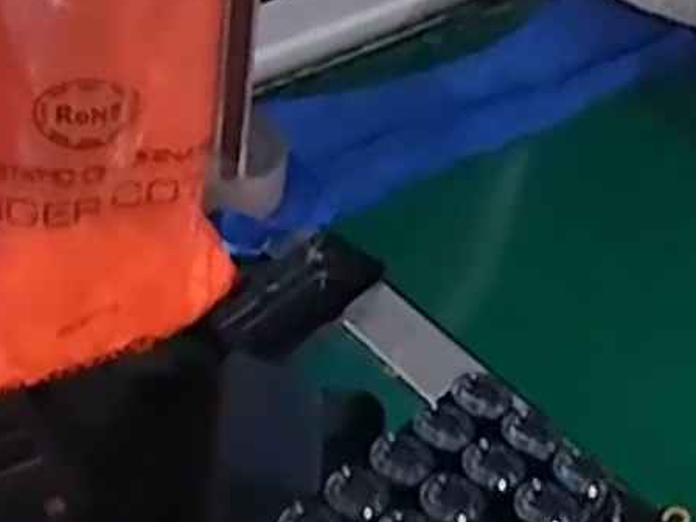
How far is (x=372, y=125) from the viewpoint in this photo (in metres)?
0.81

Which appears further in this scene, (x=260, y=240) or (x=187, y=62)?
(x=260, y=240)

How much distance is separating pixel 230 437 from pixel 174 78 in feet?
0.54

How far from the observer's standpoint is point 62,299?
575mm

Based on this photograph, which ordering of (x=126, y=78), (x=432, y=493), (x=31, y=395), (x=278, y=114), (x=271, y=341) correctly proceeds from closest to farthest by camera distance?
(x=432, y=493) < (x=126, y=78) < (x=31, y=395) < (x=271, y=341) < (x=278, y=114)

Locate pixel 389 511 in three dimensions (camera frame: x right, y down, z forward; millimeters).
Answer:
(14, 86, 404)

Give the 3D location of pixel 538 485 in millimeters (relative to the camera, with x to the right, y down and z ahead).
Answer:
(67, 80, 422)

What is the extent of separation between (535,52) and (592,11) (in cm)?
8.7

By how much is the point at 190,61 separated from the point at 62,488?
0.659 feet

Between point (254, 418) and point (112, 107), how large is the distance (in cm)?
15.9

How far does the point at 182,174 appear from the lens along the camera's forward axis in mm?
544

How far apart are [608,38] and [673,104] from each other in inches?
4.39

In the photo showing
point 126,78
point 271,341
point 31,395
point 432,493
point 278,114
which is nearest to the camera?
point 432,493

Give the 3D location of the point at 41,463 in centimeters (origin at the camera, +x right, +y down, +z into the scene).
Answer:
(-13.9, 9.2, 52.0)

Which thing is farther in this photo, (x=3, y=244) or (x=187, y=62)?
(x=3, y=244)

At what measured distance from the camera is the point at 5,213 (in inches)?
20.26

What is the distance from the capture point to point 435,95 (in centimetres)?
83.0

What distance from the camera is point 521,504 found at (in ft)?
1.37

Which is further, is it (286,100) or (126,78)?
(286,100)

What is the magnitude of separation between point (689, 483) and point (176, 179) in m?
0.65

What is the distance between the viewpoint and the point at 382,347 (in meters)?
0.68

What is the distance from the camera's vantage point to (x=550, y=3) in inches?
37.11

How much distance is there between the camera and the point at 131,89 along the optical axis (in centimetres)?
50.7
